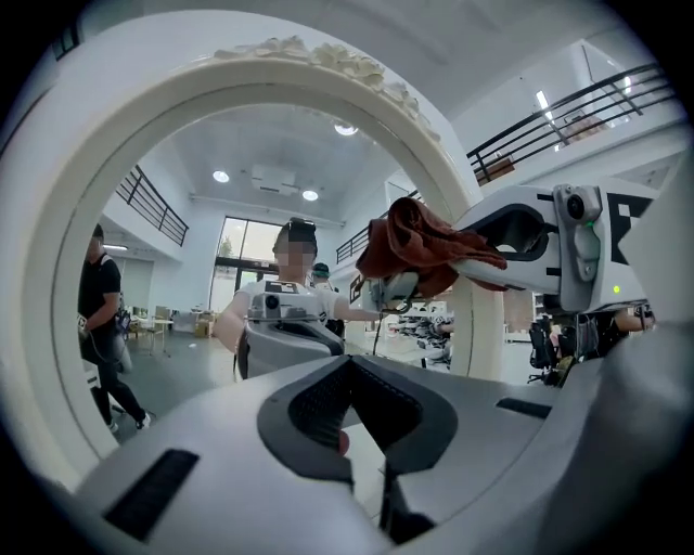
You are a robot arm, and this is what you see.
> What's the straight distance from the spot at (393, 371) over to the cloth at pixel (418, 245)?
Options: 1.0 inches | 0.5 inches | 3.5 inches | 1.9 inches
3.5 inches
> Between the spot at (305, 213) and the spot at (466, 243), how far is it?
Options: 276.7 inches | 58.4 inches | 602.4 inches | 127.1 inches
276.7 inches
> Find the distance between the cloth at pixel (418, 245) and the camera.
Options: 7.7 inches | 4.7 inches | 2.9 inches
4.7 inches
> I want to know how far the spot at (240, 210) is from the camera.
Options: 119.8 inches | 216.7 inches
216.7 inches
